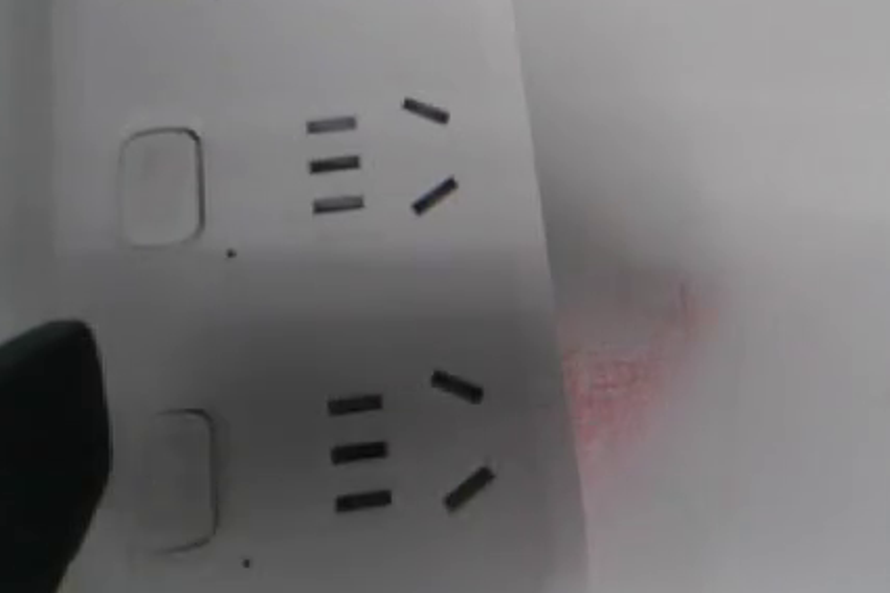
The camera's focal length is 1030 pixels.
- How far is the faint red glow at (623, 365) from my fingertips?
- 65 millimeters
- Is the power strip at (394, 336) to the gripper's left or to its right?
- Left
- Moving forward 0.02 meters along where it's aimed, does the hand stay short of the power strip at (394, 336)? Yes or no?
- Yes
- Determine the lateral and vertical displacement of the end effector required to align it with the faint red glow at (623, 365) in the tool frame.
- Right 18 millimeters, down 23 millimeters
